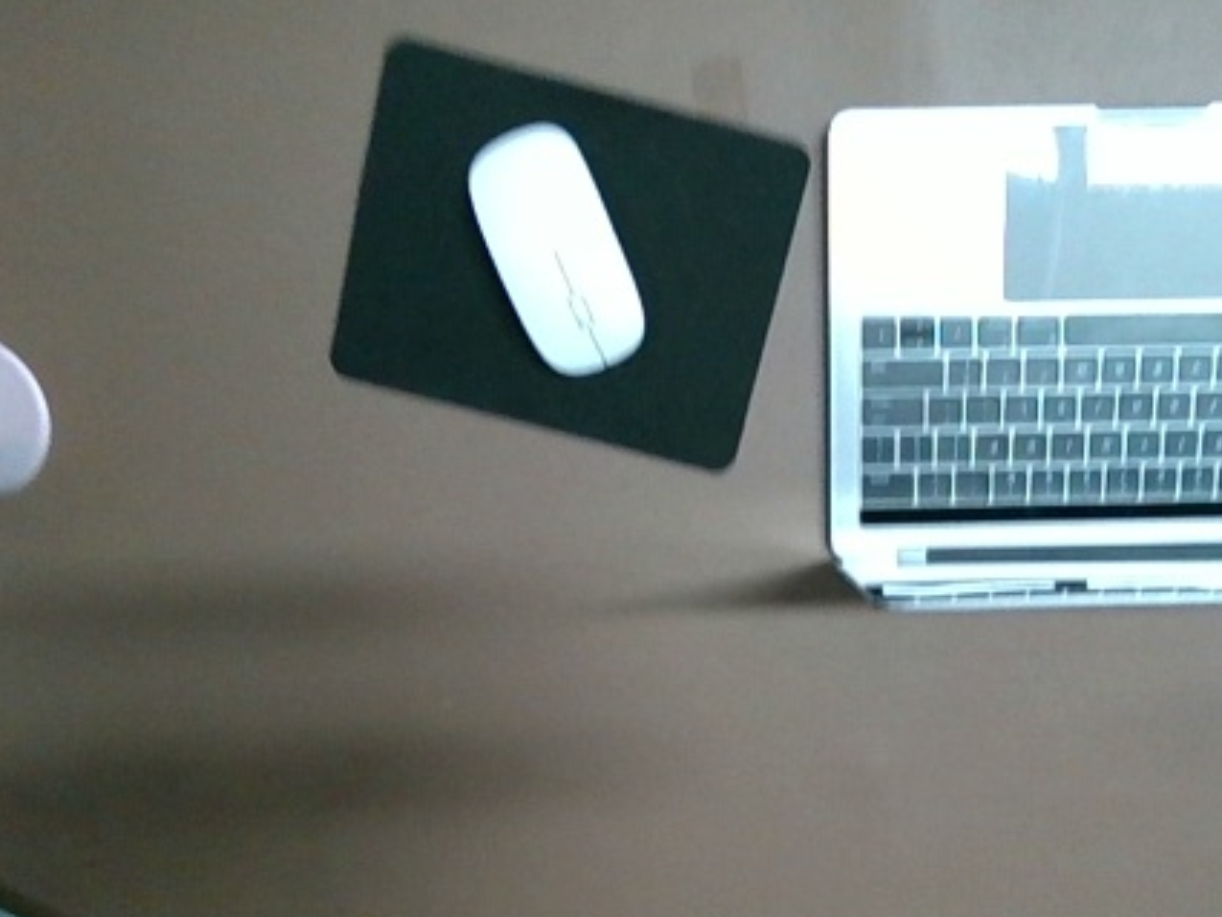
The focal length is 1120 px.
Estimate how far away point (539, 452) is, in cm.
55.9
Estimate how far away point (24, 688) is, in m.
0.58
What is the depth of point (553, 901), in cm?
61.0
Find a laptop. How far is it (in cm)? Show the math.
Position in the image: (1140, 340)
Opposite edges: (1145, 109), (1155, 595)
Span in pixels = √((1155 − 1145)² + (595 − 109)²) = 486 px
Actual span ≈ 23.1 cm
Depth = focal length × actual span ÷ span in pixels = 1120 × 23.1 ÷ 486 = 53.2 cm
